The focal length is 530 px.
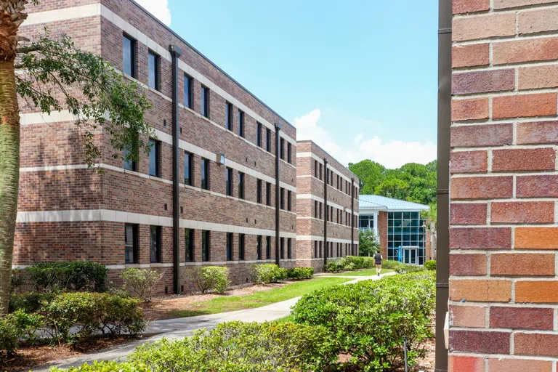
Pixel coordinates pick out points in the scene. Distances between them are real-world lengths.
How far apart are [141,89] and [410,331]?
1416cm

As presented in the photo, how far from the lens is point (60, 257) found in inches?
662

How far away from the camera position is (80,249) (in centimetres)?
1655

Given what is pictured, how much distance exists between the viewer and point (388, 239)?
70.9 metres

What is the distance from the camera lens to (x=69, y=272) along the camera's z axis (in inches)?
594

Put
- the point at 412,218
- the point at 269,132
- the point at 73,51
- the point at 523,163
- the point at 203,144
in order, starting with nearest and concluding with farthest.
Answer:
the point at 523,163, the point at 73,51, the point at 203,144, the point at 269,132, the point at 412,218

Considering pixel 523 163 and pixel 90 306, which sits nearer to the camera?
pixel 523 163

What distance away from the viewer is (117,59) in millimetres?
17797

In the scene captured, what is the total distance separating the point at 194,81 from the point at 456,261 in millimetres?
22258

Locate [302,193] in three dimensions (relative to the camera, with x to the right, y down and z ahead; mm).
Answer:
(1907, 616, 42531)

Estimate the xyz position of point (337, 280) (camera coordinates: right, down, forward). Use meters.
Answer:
(3.49, 5.62, 31.47)

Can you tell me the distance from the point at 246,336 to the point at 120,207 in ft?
42.8

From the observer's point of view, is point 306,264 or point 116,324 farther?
point 306,264

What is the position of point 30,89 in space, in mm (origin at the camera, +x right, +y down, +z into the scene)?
(-6894, -2695, 14633)

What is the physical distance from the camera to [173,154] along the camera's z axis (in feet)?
68.8

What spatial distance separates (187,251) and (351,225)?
120ft

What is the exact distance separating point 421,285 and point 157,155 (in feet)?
41.5

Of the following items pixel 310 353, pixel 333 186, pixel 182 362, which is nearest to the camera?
pixel 182 362

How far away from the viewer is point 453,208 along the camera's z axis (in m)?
1.85

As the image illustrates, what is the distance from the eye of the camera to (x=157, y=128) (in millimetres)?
20062

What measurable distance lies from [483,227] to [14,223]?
32.7 feet

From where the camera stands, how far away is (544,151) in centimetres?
180

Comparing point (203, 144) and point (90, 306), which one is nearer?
point (90, 306)
